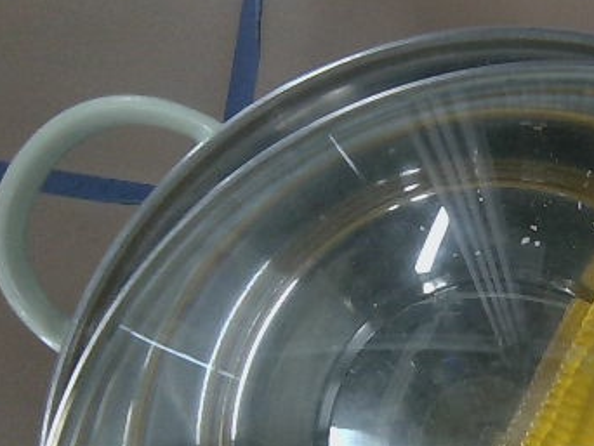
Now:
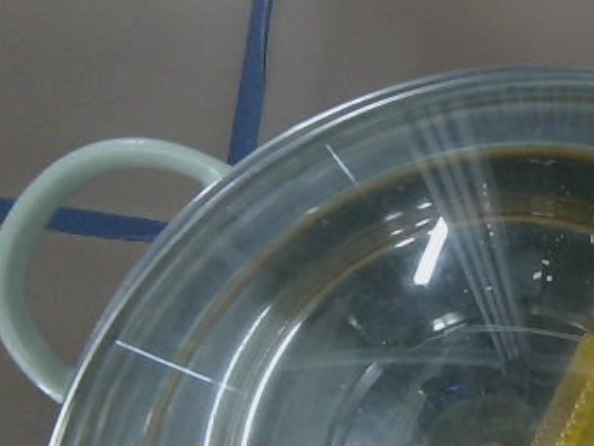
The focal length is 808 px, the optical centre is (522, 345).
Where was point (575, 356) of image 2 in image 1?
[563, 321]
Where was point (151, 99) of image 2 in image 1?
[148, 65]
